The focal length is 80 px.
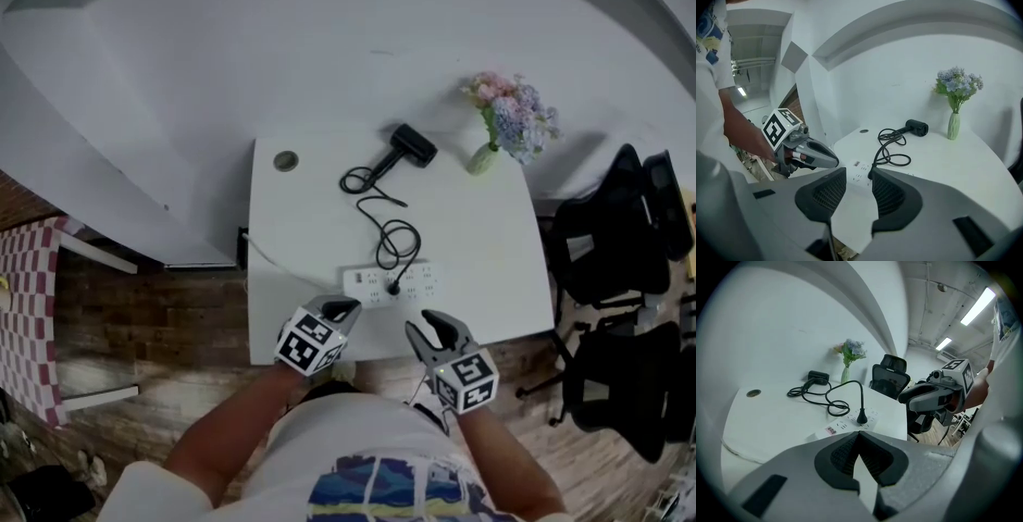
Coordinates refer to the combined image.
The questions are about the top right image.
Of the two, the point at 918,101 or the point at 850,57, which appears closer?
the point at 918,101

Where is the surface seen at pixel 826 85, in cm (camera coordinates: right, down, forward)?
(-32.8, -43.1, 73.5)

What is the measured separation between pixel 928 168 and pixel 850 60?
83.8 centimetres

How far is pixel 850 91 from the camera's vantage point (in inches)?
26.71

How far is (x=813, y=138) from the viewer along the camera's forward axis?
9.42 inches

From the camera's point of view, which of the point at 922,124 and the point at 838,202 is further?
the point at 922,124

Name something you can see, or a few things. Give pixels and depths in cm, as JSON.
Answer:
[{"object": "strip", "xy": [858, 166], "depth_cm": 24.7}]

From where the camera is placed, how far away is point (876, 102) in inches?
23.37

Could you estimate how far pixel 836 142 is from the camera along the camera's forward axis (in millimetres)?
524

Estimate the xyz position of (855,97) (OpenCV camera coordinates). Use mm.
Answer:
(-35, -281, 674)

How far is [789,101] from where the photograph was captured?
1773mm

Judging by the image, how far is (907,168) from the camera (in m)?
0.24

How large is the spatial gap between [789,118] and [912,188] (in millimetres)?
250

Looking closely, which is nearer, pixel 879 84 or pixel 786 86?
pixel 879 84

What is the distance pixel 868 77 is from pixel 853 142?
478 millimetres

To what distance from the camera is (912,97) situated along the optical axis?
0.45 metres

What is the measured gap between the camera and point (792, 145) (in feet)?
0.51

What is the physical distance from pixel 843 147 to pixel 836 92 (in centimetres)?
57.6
